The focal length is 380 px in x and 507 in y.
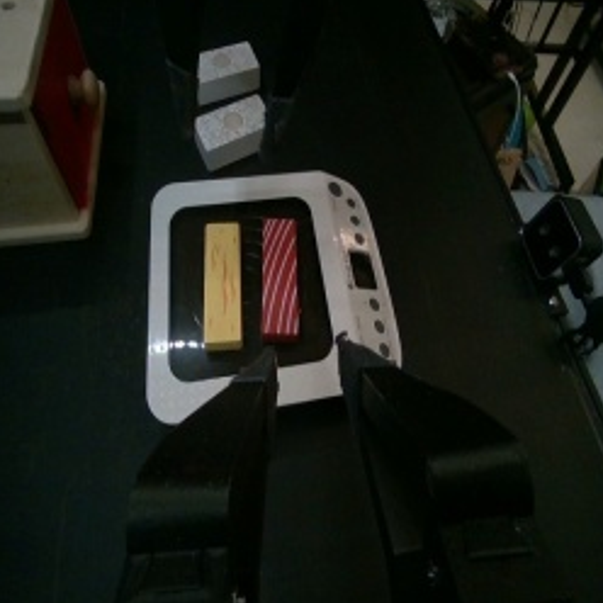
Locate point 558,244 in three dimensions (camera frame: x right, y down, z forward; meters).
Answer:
(0.222, -0.037, 0.326)

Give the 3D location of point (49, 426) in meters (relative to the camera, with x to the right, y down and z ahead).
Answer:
(-0.172, 0.064, 0.258)

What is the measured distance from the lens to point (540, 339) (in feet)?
1.057

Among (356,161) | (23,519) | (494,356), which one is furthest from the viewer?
(356,161)

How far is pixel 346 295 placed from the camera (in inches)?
11.28

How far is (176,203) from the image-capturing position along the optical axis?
0.305m

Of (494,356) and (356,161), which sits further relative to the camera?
(356,161)

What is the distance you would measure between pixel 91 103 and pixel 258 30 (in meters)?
0.222

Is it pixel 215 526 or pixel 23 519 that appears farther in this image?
pixel 23 519

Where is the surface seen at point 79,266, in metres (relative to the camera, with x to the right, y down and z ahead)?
(-0.180, -0.021, 0.306)

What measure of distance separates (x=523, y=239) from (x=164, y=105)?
36.4 cm

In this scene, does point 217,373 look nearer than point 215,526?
No

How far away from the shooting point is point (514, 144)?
139.2 centimetres

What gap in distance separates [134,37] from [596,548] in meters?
0.545

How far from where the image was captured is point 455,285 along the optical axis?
1.099 ft

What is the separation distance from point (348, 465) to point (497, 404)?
12.7 cm

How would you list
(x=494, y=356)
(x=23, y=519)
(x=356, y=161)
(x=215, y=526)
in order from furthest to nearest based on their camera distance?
(x=356, y=161), (x=494, y=356), (x=23, y=519), (x=215, y=526)

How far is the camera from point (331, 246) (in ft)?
0.993

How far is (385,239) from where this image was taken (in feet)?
1.141

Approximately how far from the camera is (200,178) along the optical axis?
349mm

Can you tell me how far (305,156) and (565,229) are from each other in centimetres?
23.6

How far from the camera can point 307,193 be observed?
1.057 feet

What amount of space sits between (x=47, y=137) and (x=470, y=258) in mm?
349
